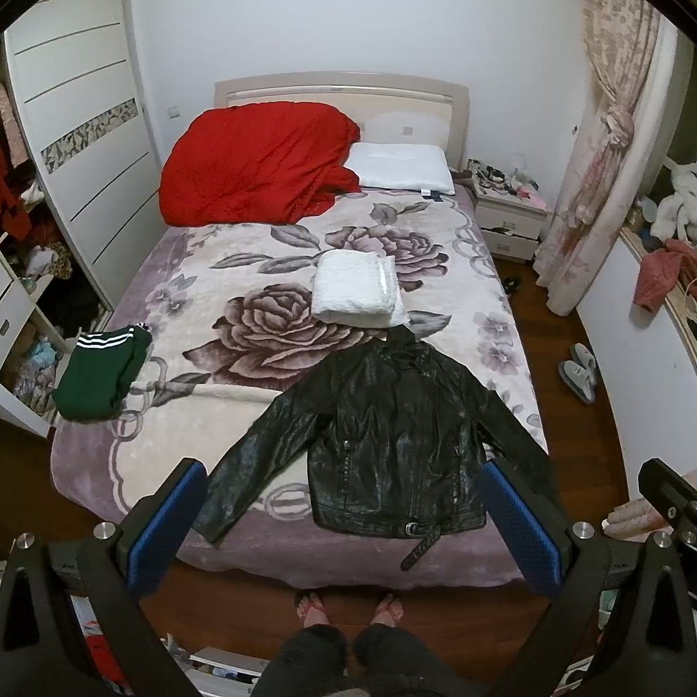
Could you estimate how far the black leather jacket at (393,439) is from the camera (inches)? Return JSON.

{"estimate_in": 27.6}

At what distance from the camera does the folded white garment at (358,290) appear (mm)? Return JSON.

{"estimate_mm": 873}

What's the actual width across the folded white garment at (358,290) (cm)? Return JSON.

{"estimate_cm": 24.7}

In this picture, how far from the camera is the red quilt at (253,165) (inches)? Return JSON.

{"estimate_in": 46.0}

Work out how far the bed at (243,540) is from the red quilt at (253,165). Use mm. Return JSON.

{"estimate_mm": 1336}

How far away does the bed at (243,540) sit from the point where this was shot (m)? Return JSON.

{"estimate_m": 0.598}

